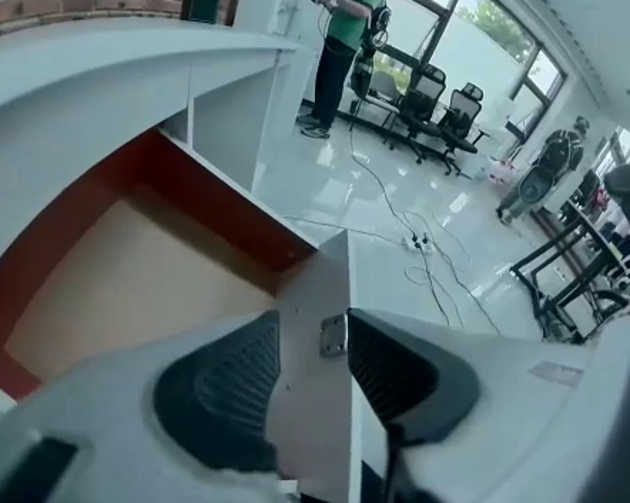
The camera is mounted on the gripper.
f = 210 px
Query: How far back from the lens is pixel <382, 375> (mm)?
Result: about 79 mm
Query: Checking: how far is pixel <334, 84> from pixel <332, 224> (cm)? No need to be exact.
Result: about 134 cm
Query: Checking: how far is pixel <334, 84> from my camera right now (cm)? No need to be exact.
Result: about 149 cm
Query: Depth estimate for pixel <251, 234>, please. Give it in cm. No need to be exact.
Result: about 31 cm
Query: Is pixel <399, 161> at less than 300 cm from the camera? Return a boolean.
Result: true
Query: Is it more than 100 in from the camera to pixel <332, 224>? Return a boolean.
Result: false
